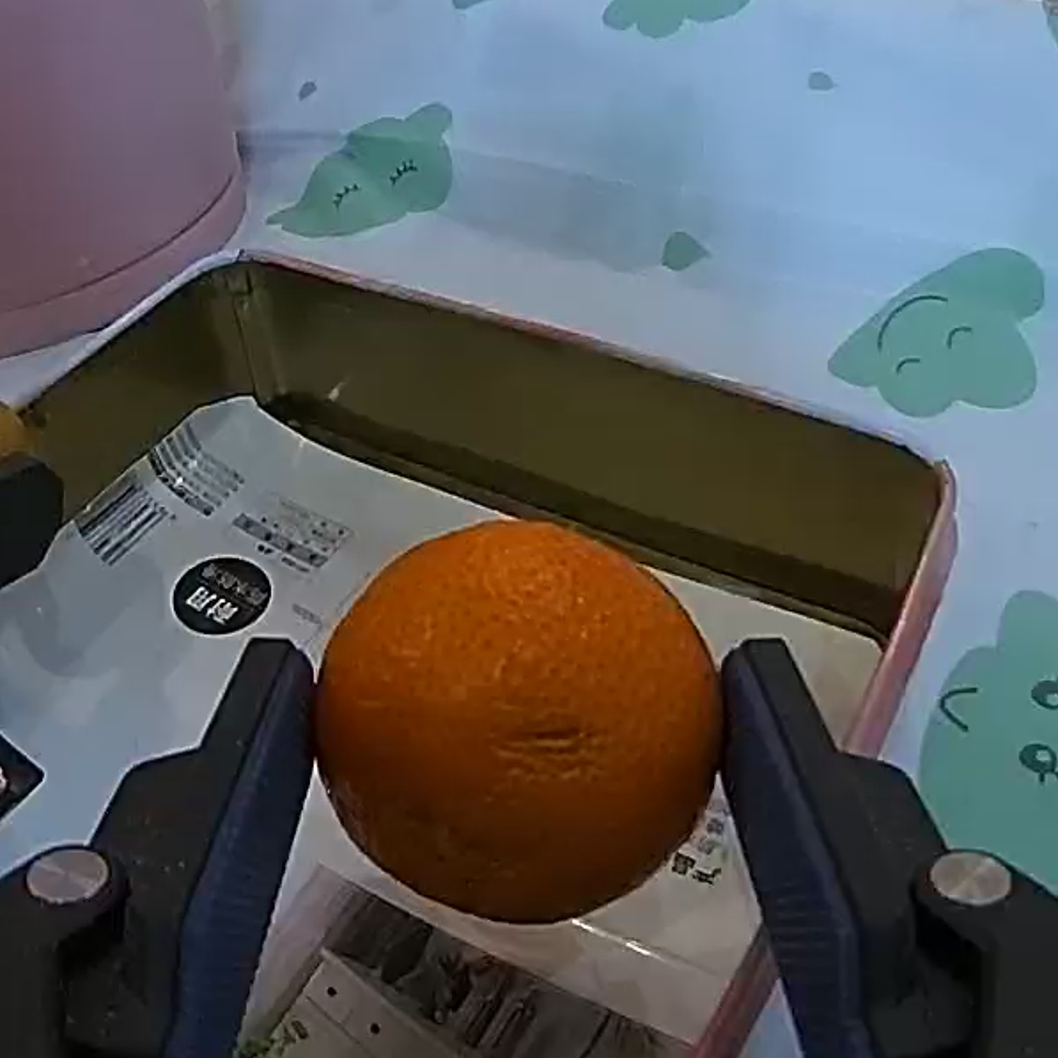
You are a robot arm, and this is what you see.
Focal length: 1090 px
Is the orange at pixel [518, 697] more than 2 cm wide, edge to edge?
Yes.
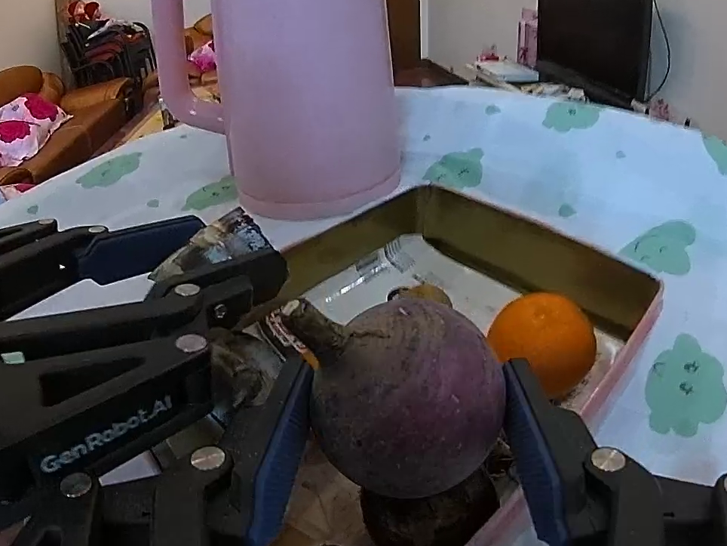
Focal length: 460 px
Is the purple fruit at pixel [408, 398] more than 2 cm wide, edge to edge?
Yes.
